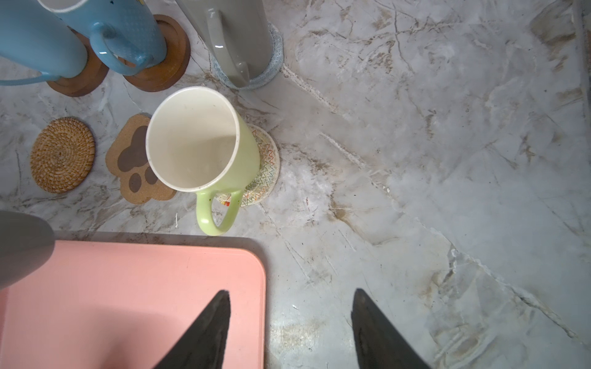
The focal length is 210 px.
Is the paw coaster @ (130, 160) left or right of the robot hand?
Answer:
left
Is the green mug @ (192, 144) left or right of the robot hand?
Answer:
left
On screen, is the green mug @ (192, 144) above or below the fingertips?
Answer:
above
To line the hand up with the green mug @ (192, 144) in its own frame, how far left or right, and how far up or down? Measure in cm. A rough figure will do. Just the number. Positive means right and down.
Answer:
(-11, -2)
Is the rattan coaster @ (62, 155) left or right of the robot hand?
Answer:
left
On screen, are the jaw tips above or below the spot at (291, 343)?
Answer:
above
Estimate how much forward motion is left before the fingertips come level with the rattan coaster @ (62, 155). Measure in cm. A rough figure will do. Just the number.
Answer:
23
